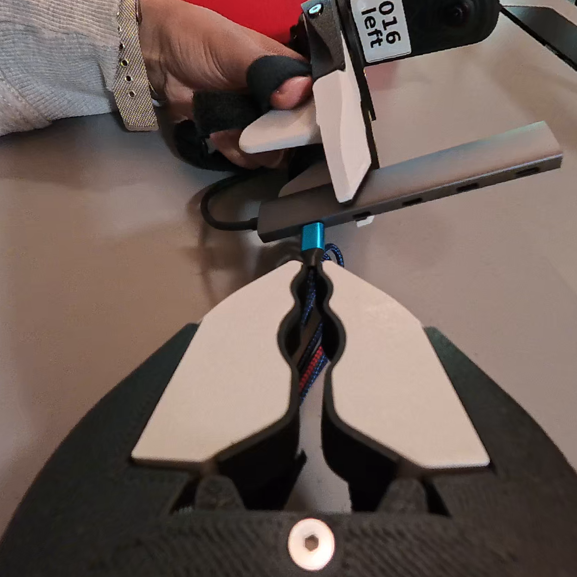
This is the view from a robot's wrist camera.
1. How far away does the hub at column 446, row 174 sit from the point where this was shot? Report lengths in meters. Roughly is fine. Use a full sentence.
The range from the camera to the hub at column 446, row 174 is 0.14 meters.
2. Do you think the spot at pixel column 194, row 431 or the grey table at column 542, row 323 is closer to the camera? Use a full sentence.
Of the grey table at column 542, row 323 and the spot at pixel column 194, row 431, the one nearer the lens is the spot at pixel column 194, row 431.
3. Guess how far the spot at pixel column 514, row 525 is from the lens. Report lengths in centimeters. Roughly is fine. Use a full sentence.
Seen from the camera, the spot at pixel column 514, row 525 lies at a depth of 5 centimeters.
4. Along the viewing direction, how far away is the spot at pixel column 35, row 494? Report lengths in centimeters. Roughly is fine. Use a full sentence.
Seen from the camera, the spot at pixel column 35, row 494 lies at a depth of 6 centimeters.
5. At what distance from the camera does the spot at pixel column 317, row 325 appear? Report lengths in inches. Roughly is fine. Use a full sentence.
From the lens, the spot at pixel column 317, row 325 is about 8 inches away.
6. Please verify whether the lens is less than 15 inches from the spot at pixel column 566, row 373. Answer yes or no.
yes
